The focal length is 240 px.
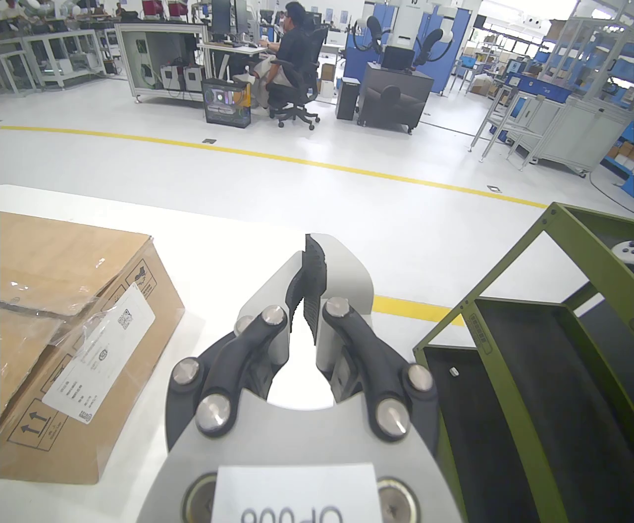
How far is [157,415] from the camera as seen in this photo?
25.4cm

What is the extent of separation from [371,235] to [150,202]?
1295 mm

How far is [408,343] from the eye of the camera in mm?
965

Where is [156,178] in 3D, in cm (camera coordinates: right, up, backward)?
(-98.9, 48.9, -150.4)

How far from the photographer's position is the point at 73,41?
284.9 cm

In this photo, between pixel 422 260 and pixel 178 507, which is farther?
pixel 422 260

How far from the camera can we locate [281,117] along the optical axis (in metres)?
2.378

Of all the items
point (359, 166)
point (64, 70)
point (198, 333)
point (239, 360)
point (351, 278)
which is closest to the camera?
point (239, 360)

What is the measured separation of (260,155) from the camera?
6.079ft

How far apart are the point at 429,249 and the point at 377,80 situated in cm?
186.6

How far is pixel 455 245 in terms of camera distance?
1.436 meters

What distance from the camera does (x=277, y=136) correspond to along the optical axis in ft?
6.923

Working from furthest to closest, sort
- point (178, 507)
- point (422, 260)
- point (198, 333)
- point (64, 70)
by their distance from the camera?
point (64, 70), point (422, 260), point (198, 333), point (178, 507)

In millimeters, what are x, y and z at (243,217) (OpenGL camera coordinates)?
(-383, 212, -1373)

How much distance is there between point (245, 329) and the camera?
3.18 inches

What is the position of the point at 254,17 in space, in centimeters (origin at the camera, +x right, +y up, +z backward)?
(-57.1, 245.2, -229.2)

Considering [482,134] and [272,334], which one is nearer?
[272,334]

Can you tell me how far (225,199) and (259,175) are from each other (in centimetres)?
34.2

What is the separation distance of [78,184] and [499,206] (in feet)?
9.706

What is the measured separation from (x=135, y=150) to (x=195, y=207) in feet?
2.812

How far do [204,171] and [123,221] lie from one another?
133.9 cm

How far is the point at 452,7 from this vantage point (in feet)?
7.751

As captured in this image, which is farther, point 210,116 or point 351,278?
point 210,116
